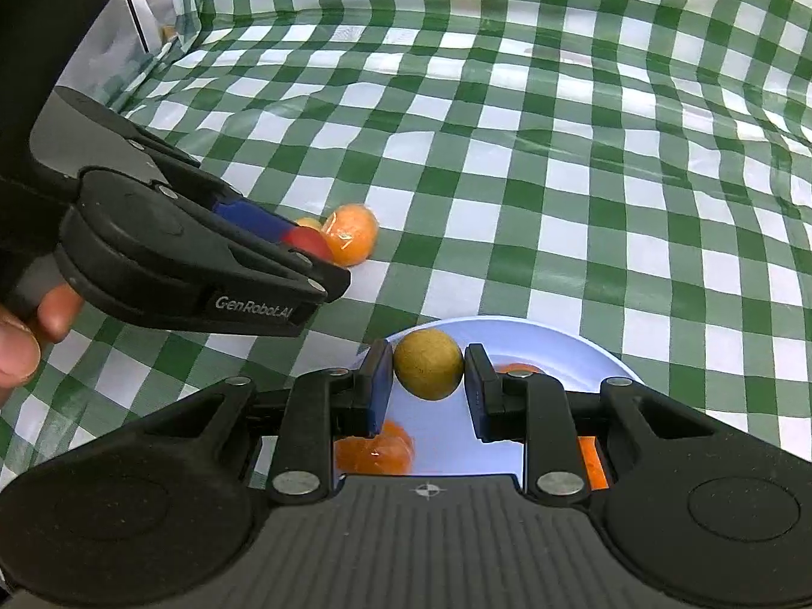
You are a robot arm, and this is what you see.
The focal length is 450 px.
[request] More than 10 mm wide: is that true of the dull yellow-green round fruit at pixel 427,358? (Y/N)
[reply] Y
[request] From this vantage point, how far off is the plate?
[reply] 209 mm
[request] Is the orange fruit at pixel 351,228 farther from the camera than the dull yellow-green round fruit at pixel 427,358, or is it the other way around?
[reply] the orange fruit
